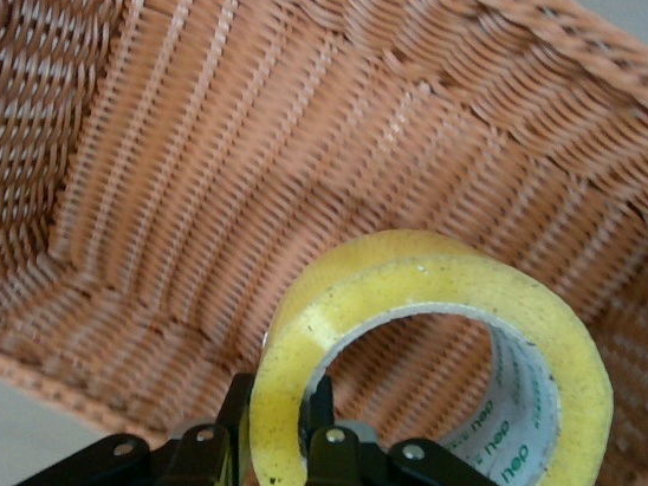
### I want to know how far the tape at column 436, row 298 is from the camera. Report lengths in cm. Return JSON.
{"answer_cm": 13.1}

### Give an estimate of the distance between the surface at column 468, row 219 and the surface at column 117, row 11. Report lengths in cm. Return JSON.
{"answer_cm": 19.3}

